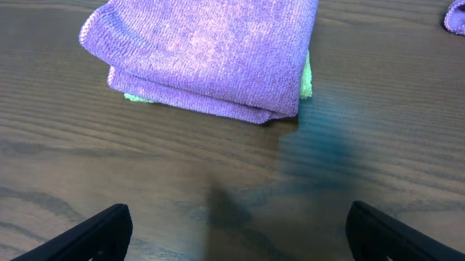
Gripper needs to face the purple cloth at (x=205, y=56). What's the shift across and up/down (millimeters)?
=> left: 17 mm, up: 49 mm
Teleop check — nudging the hand 40 mm forward, would it still be short of the purple cloth at (x=205, y=56)? Answer yes or no.
=> yes
